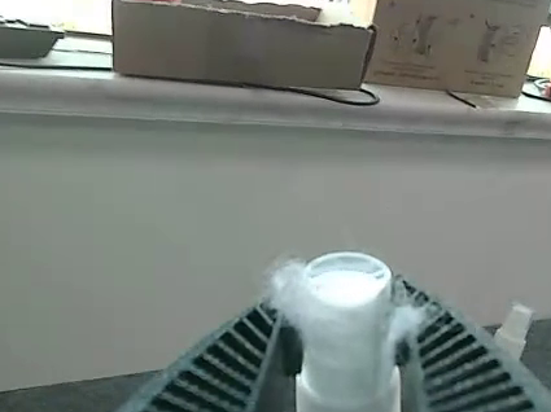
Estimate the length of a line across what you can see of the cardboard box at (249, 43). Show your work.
True size ≈ 17.5 cm
Endpoints: (113, 33), (369, 53)
Size in the image = √((369 - 113)² + (53 - 33)²) = 257 px
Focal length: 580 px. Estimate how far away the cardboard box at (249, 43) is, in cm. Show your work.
Distance = focal length · true size / size in the image = 580 · 17.5 / 257 = 39.5 cm
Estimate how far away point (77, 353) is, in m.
0.476
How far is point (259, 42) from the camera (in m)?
0.402
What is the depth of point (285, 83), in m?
0.426
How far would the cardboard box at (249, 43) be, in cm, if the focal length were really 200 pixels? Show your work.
Distance = focal length · true size / size in the image = 200 · 17.5 / 257 = 13.6 cm
